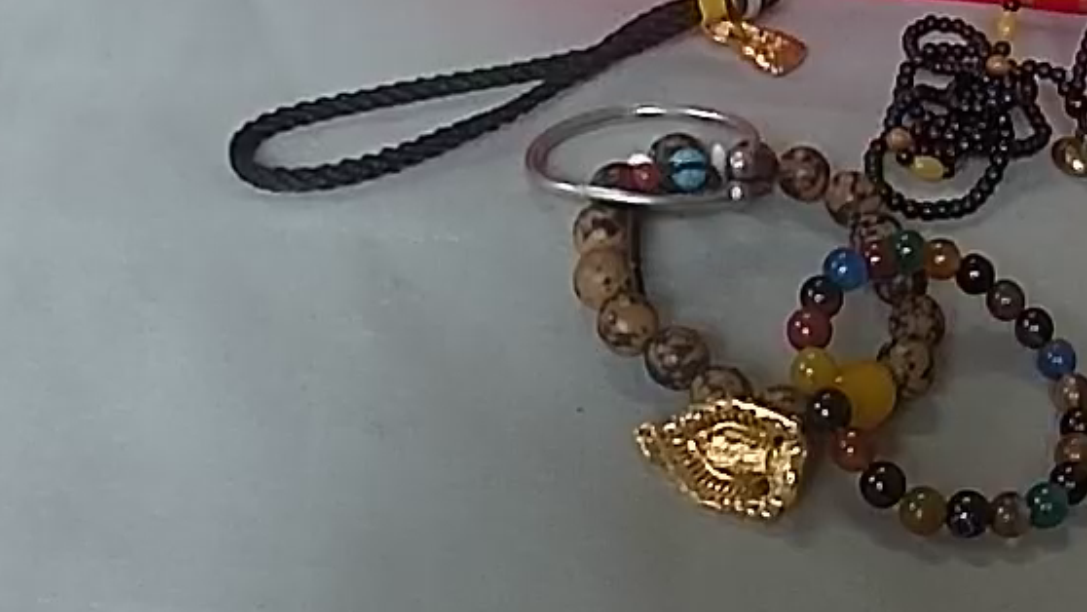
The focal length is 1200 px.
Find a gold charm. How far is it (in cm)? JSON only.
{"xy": [731, 455], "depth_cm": 19.8}
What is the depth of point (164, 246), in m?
0.241
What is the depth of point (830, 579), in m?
0.189
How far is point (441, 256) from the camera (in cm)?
23.6
